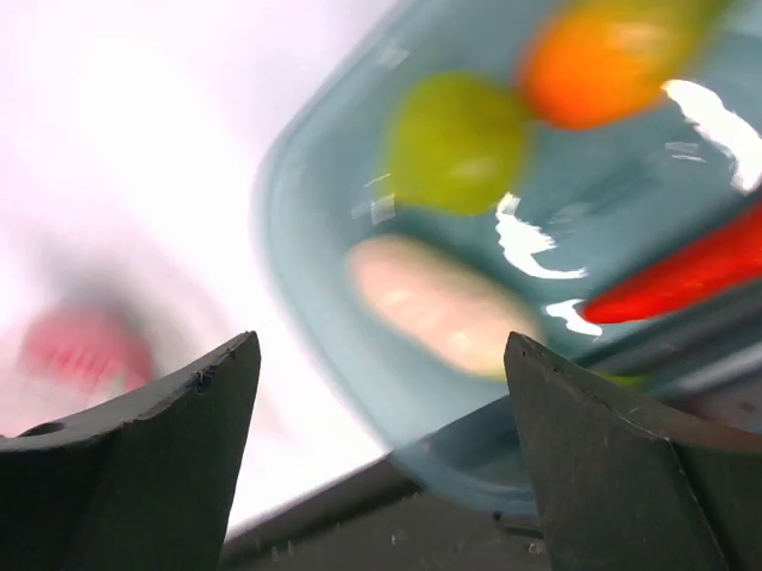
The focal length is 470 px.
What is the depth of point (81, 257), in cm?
45.6
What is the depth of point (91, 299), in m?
0.47
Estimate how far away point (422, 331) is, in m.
0.29
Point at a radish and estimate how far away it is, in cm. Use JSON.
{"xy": [441, 303], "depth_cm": 28.4}
